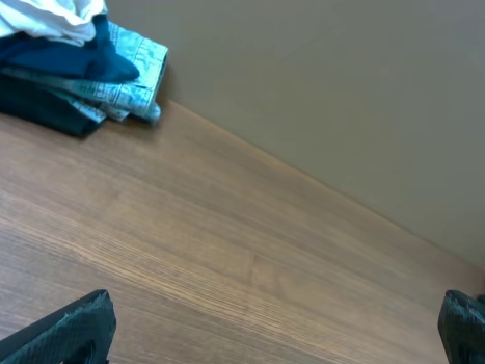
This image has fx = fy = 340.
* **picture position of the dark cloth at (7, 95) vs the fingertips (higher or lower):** higher
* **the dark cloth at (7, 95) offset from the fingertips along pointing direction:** 11 inches
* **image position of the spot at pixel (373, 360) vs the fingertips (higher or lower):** lower
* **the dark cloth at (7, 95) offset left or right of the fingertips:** left: 11 inches
